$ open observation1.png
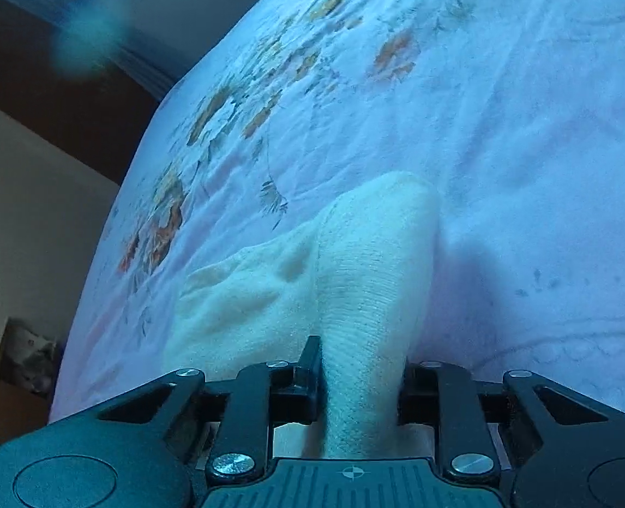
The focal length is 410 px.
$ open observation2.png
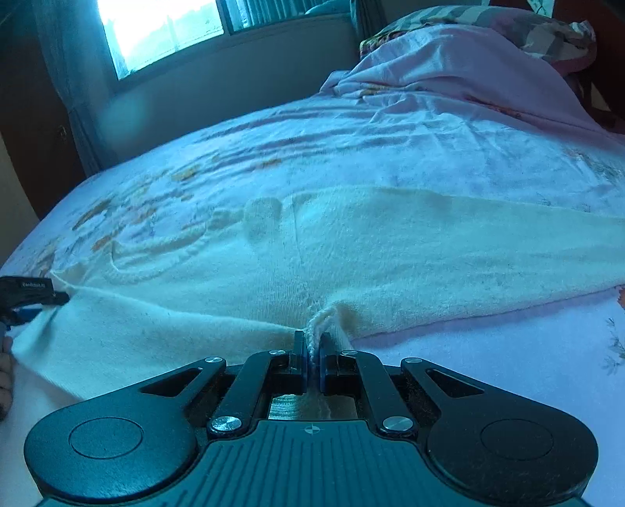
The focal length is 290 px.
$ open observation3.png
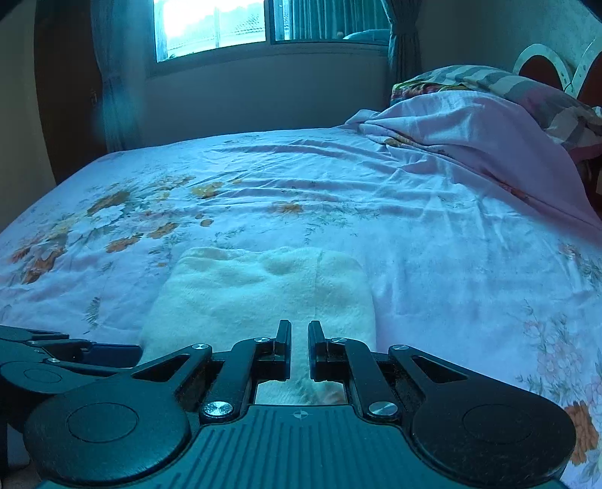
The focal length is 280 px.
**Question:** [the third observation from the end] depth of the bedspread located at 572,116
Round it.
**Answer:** 14 cm.

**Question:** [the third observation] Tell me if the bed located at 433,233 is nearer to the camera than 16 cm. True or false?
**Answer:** False.

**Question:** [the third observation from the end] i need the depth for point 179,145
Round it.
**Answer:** 71 cm.

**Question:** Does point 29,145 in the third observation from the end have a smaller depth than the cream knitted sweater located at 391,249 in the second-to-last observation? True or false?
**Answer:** False.

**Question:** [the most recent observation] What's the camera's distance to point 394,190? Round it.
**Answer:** 46 cm.

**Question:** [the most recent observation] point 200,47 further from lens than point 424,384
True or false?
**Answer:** True.

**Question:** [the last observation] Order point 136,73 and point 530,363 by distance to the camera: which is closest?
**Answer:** Point 530,363.

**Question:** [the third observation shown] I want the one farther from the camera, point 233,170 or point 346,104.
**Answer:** Point 346,104.

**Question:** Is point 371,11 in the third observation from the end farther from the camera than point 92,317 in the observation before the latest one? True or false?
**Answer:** True.

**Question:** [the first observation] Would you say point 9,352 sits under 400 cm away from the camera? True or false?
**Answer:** True.

